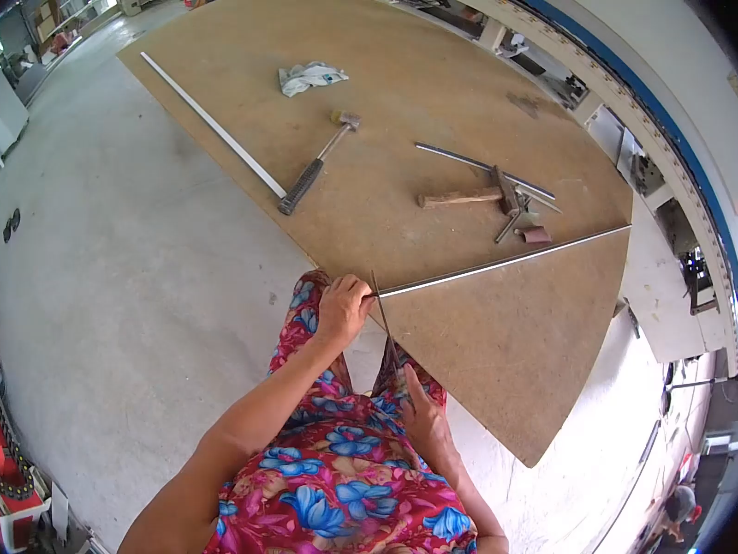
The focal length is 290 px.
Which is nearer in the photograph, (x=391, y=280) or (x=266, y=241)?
(x=391, y=280)

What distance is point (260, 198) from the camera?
1.740ft

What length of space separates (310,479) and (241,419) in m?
0.151

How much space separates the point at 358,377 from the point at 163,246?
958 mm

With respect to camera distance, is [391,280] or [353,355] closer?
[391,280]

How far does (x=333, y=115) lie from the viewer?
1.897 ft

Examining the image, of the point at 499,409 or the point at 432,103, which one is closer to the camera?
the point at 499,409

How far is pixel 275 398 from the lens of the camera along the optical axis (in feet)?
1.139

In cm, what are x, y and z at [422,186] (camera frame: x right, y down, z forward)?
(11.5, -19.1, 57.9)

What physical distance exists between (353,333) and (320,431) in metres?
0.157

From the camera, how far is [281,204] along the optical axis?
501 mm

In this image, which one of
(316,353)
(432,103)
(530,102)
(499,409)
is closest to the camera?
(316,353)

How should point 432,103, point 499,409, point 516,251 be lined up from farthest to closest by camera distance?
point 432,103 > point 516,251 > point 499,409

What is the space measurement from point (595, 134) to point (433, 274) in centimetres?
105.7

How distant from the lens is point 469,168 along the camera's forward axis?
61.1cm

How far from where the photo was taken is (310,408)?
1.359 feet

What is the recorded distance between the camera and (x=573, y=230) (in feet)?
2.026

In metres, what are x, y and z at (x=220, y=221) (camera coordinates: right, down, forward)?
(-0.604, -0.227, 1.038)

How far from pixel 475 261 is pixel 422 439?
1.163 ft

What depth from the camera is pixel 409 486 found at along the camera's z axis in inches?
10.01

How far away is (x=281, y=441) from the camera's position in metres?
0.357

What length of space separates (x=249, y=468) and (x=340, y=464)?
0.099m

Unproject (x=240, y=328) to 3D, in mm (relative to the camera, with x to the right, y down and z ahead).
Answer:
(-452, 181, 926)
